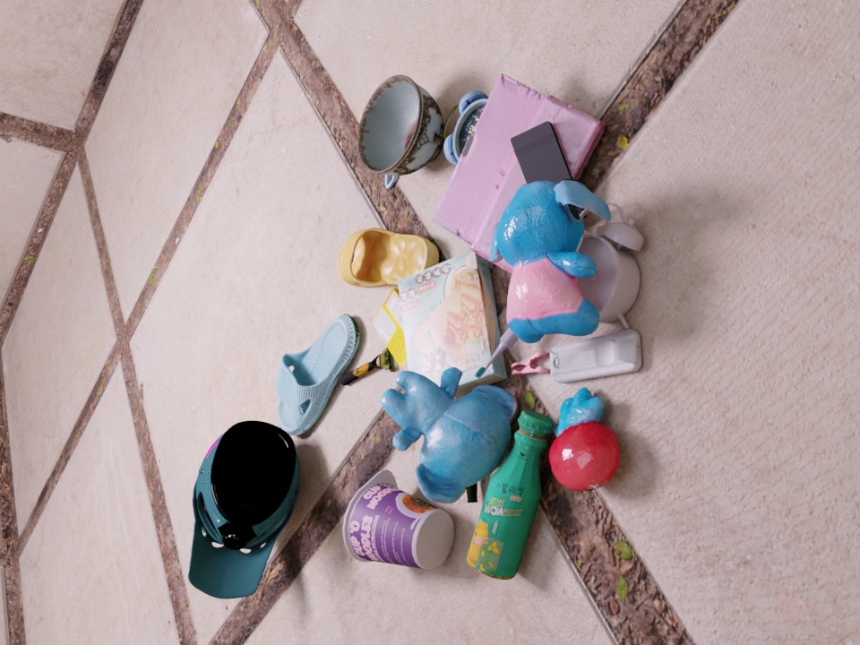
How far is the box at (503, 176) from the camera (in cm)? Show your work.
Opposite edges: (553, 97), (478, 254)
Actual size ~ 23.6 cm
Apparent size = sqrt((553 - 478)**2 + (254 - 97)**2) = 174 px
Focal length ~ 820 px
Depth = focal length * actual size / apparent size = 820 * 23.6 / 174 = 111.2 cm
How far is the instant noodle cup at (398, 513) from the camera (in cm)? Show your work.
Opposite edges: (342, 525), (454, 525)
Actual size ~ 16.1 cm
Apparent size = 454 - 342 = 112 px
Depth = focal length * actual size / apparent size = 820 * 16.1 / 112 = 117.9 cm
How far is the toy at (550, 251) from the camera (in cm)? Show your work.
Opposite edges: (537, 181), (537, 341)
Actual size ~ 19.3 cm
Apparent size = 341 - 181 = 160 px
Depth = focal length * actual size / apparent size = 820 * 19.3 / 160 = 98.9 cm
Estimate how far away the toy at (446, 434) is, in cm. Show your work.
Opposite edges: (382, 407), (517, 407)
Actual size ~ 18.0 cm
Apparent size = 517 - 382 = 135 px
Depth = focal length * actual size / apparent size = 820 * 18.0 / 135 = 109.3 cm
